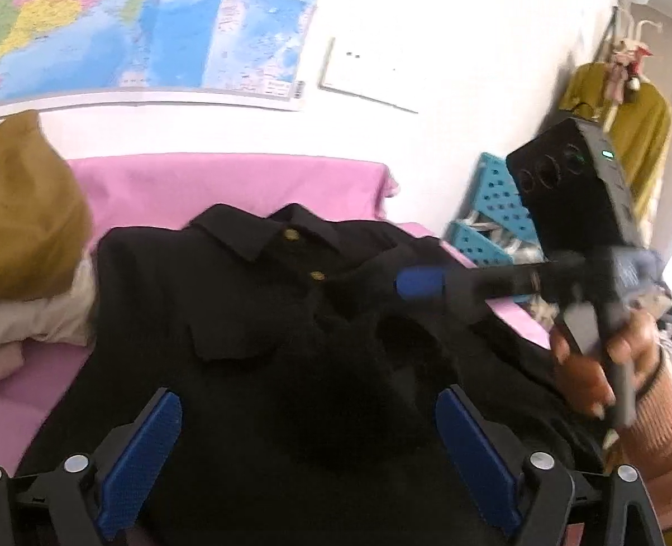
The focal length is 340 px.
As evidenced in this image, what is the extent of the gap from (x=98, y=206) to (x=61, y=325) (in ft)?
0.663

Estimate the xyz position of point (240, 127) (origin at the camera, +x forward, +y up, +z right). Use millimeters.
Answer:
(431, 201, -126)

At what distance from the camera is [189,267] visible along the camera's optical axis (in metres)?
0.297

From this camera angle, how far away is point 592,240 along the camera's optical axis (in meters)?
0.169

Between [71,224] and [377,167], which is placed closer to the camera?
[71,224]

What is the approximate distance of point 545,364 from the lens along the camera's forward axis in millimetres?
330

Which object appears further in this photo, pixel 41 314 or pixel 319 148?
pixel 319 148

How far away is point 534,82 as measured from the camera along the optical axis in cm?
81.5

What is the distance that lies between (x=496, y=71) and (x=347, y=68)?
475mm

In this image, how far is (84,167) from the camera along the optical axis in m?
0.309

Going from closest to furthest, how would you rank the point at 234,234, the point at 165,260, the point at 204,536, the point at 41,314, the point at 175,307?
the point at 204,536
the point at 41,314
the point at 175,307
the point at 165,260
the point at 234,234

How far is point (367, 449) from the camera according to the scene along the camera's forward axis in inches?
7.85

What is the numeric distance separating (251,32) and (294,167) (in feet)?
0.713

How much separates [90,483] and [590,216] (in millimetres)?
252

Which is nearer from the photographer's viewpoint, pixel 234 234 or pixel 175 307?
pixel 175 307

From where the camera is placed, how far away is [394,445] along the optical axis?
20.3 cm

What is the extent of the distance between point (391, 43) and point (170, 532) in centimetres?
65.3

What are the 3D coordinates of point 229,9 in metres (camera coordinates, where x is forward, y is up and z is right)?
(0.313, 0.322, -0.118)

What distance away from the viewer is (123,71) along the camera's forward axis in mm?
283

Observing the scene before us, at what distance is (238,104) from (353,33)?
0.693 feet

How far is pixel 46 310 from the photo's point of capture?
17.7 cm

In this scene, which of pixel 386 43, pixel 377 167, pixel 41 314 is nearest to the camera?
pixel 41 314

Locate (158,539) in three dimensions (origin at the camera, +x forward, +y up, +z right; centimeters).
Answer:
(11.9, -13.4, -8.8)
